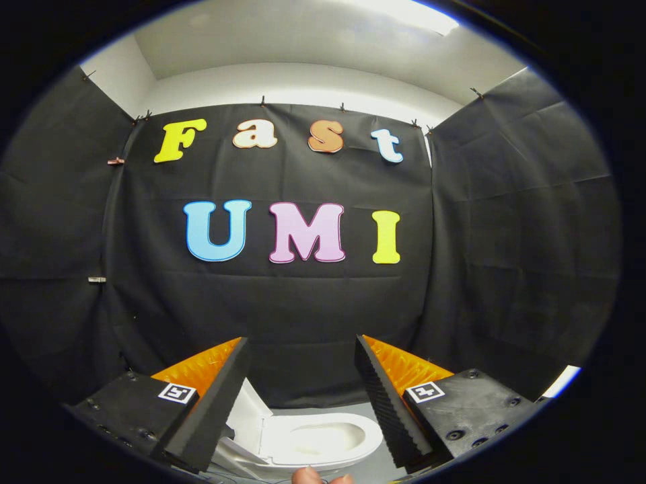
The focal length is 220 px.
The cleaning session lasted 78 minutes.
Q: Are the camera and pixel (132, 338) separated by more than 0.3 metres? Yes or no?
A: yes
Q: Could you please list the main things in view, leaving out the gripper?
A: Colourful letters, black cloth, a white toilet
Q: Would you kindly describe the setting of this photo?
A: An indoor space enclosed by dark fabric
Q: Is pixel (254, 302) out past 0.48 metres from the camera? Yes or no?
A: yes
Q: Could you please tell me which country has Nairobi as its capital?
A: Kenya
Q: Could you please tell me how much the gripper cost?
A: Sorry, I can't tell its price from the photo.
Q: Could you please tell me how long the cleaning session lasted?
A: 78 minutes
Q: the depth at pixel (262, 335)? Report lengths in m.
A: 0.915 metres
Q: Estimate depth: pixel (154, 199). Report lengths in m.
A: 0.865 metres
